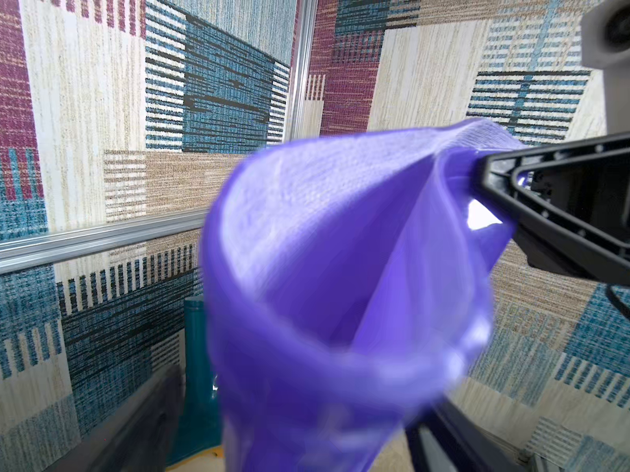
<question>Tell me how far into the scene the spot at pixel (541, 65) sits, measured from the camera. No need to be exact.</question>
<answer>I'd estimate 50 centimetres.</answer>
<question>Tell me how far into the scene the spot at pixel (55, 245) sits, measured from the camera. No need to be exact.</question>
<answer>I'd estimate 33 centimetres.</answer>
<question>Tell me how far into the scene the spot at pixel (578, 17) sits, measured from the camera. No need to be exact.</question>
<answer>I'd estimate 47 centimetres.</answer>
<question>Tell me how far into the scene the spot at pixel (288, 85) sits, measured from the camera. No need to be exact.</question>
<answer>I'd estimate 70 centimetres.</answer>
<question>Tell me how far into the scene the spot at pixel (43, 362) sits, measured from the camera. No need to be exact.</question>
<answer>I'd estimate 38 centimetres.</answer>
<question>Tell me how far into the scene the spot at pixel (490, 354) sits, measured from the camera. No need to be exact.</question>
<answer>I'd estimate 65 centimetres.</answer>
